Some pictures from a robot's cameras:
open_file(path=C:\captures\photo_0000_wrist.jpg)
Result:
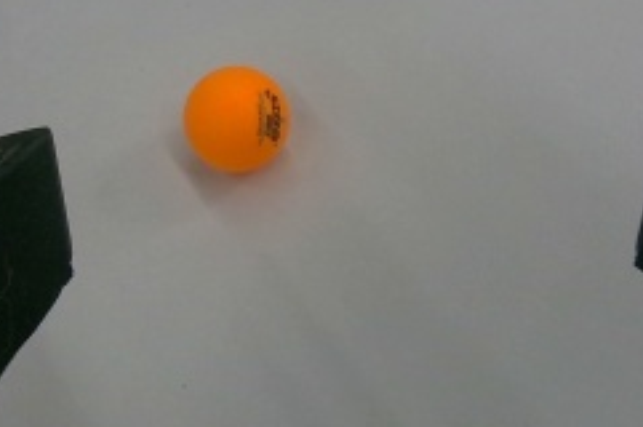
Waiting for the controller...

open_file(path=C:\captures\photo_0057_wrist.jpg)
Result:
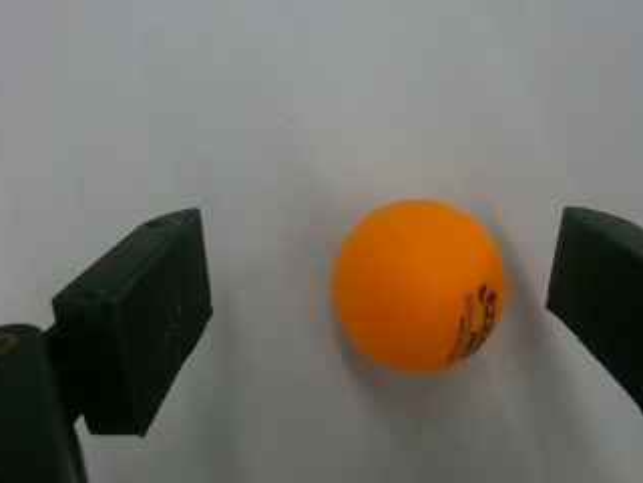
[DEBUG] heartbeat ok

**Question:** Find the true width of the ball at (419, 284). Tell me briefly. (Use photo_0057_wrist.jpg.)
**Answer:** Looks like 3.8 cm.

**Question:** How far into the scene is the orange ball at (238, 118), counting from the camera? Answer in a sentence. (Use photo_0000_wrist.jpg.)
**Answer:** The camera is 20.5 cm from the orange ball at (238, 118).

